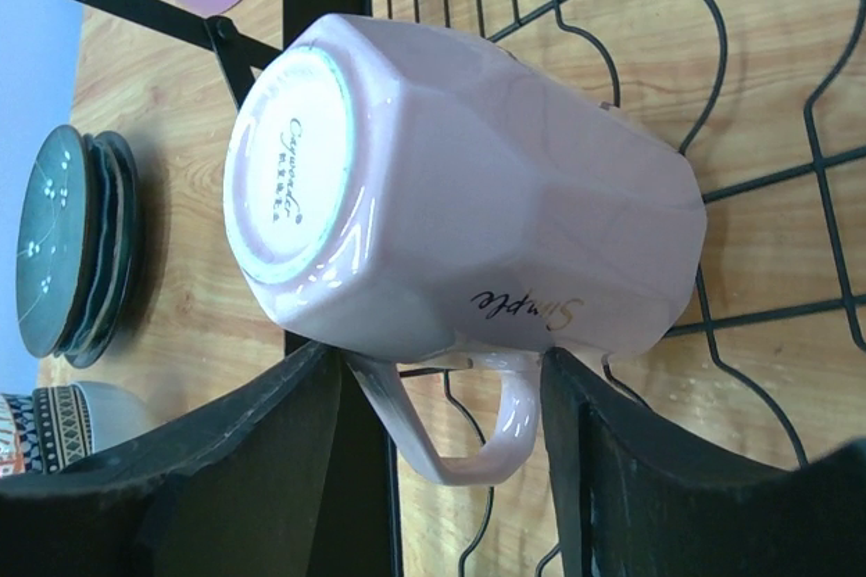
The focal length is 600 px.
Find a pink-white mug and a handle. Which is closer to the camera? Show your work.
Pink-white mug: pixel (465, 219), depth ≈ 10.9 cm
Handle: pixel (486, 469), depth ≈ 15.3 cm
Comparison: 10.9 < 15.3
Closer: pink-white mug
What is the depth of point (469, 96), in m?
0.110
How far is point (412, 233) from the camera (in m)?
0.105
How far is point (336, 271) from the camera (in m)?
0.108
